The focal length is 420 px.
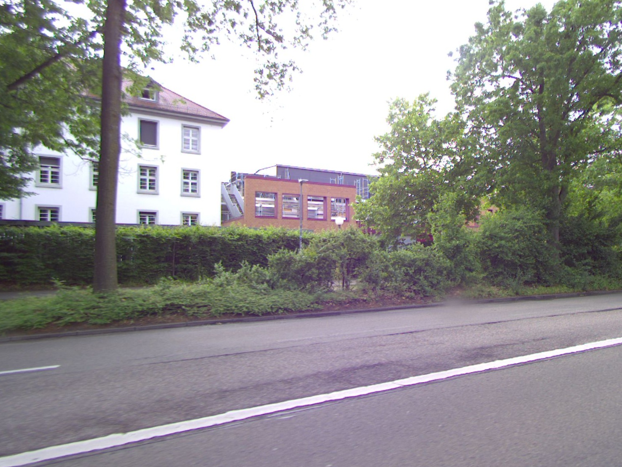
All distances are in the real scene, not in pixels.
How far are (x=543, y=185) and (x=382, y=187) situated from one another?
913cm

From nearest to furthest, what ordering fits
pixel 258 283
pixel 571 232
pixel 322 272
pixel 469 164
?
pixel 258 283, pixel 322 272, pixel 571 232, pixel 469 164

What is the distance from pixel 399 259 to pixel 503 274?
495cm

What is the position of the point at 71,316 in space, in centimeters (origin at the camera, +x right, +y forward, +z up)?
(-479, 878, -160)

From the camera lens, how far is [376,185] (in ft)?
80.3

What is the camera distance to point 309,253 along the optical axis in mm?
12421

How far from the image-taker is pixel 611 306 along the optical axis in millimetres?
10099

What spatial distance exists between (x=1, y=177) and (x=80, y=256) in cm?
394

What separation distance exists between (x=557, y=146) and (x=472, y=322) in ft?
39.2

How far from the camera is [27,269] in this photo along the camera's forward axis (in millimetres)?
16057

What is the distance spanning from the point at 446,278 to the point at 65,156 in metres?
27.0

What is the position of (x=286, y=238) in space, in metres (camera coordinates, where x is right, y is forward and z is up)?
(-1.11, 20.13, -0.24)

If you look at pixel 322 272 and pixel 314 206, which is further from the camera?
pixel 314 206

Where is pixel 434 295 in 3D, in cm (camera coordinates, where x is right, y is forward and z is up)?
(392, 1285, -189)

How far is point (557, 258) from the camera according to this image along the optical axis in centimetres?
1611

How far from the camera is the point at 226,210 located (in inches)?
1837

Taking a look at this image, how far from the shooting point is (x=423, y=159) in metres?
25.3

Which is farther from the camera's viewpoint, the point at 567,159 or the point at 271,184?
the point at 271,184

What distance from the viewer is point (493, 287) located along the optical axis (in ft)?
47.3

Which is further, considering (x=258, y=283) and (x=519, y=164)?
(x=519, y=164)

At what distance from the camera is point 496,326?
7.68 metres

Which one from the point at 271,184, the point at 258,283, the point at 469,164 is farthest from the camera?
the point at 271,184

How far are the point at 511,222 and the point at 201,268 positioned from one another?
43.0 ft
